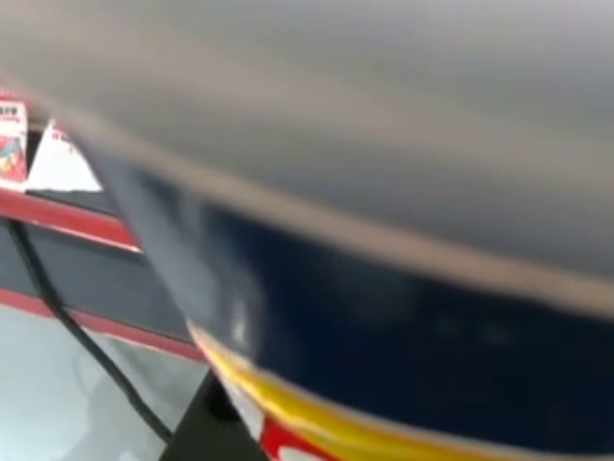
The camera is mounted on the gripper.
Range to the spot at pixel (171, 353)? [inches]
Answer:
About 48.3 inches.
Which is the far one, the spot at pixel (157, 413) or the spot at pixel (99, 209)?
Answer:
The spot at pixel (157, 413).
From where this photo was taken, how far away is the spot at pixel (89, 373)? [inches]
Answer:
48.5 inches or so.
